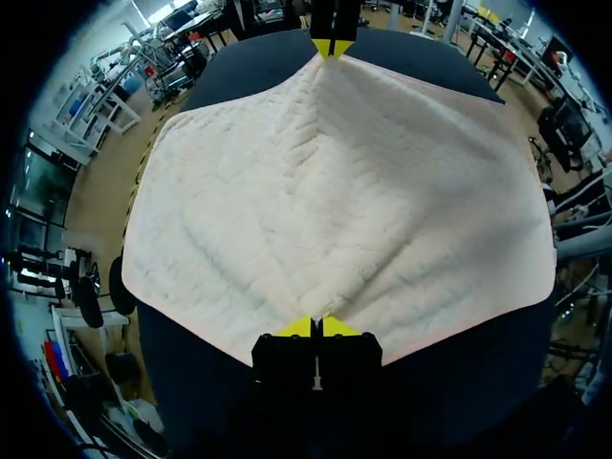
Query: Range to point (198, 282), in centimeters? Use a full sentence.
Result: In this image, the depth of point (198, 282) is roughly 19.3 cm.
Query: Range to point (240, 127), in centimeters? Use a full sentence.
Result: In this image, the depth of point (240, 127) is roughly 22.8 cm.
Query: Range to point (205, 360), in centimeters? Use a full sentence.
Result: In this image, the depth of point (205, 360) is roughly 17.7 cm.
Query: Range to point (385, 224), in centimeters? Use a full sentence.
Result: In this image, the depth of point (385, 224) is roughly 17.2 cm.
